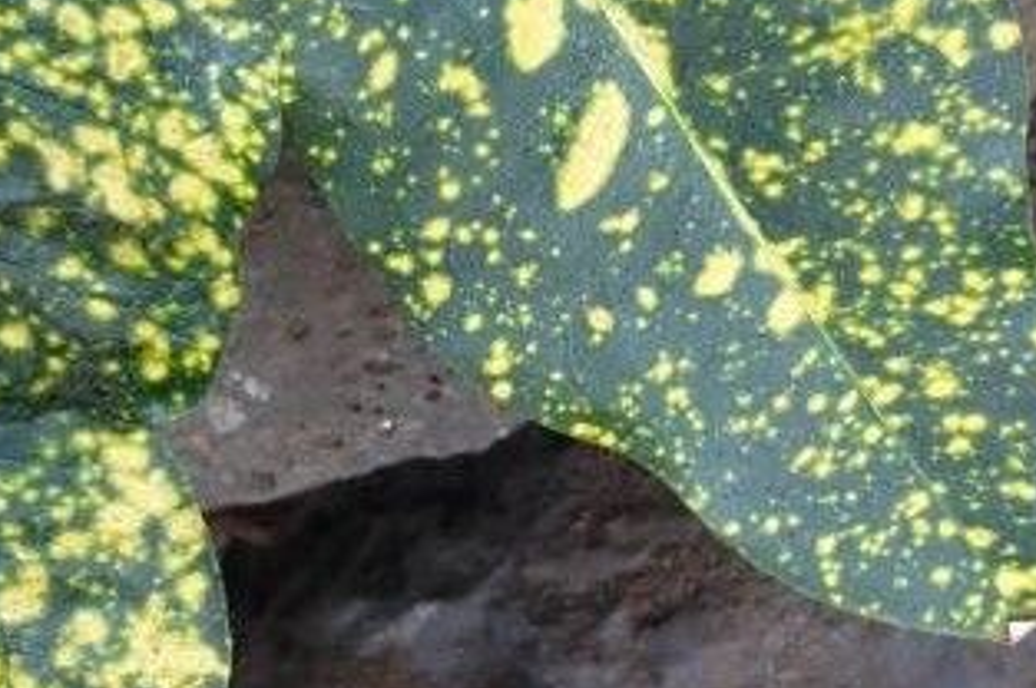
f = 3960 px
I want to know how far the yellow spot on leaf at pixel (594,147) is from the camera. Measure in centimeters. That's 47.3 centimeters.
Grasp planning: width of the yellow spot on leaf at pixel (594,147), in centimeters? Probably around 0.6 centimeters.
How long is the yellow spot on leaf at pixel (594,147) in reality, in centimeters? My estimate is 1.6 centimeters.
